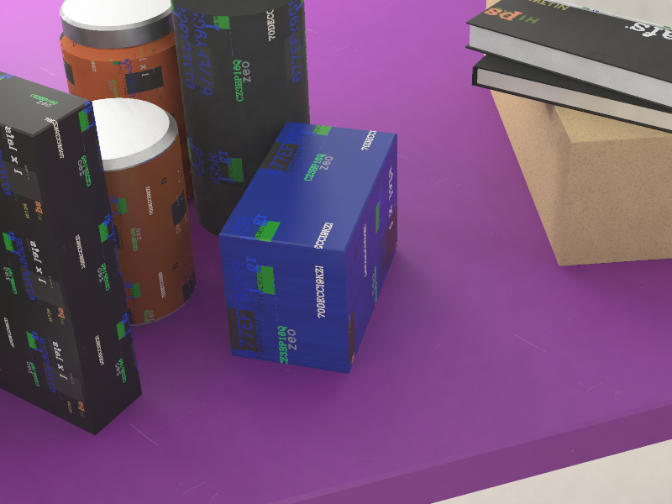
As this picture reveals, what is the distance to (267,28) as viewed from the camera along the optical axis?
64.7cm

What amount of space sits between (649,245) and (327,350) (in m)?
0.210

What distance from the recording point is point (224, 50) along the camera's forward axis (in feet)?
2.132

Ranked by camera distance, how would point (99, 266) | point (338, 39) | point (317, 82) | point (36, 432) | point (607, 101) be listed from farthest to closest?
point (338, 39), point (317, 82), point (607, 101), point (36, 432), point (99, 266)

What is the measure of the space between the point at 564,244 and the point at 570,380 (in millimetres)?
101

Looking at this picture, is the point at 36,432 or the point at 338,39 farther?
the point at 338,39

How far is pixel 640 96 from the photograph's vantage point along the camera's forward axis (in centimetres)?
65.3

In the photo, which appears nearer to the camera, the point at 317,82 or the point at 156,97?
the point at 156,97

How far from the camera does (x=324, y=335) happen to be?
61.1cm

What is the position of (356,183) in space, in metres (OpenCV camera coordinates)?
(0.011, -0.036, 0.624)

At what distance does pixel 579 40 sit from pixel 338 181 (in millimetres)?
170

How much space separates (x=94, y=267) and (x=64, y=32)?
208mm

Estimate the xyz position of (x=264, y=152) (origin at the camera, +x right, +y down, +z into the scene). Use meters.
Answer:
(-0.042, -0.058, 0.690)

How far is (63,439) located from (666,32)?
408 mm

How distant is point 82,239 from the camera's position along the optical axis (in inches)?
21.10

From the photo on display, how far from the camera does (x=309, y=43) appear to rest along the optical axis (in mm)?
948

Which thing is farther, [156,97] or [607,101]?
[156,97]

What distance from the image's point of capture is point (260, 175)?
2.080 feet

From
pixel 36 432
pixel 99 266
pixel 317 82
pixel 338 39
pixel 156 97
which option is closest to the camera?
pixel 99 266

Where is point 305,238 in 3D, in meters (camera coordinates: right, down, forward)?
(-0.015, -0.006, 0.584)

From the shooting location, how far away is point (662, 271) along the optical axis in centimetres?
68.8

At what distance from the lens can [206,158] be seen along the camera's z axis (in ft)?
2.295

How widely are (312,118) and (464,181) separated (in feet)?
0.449
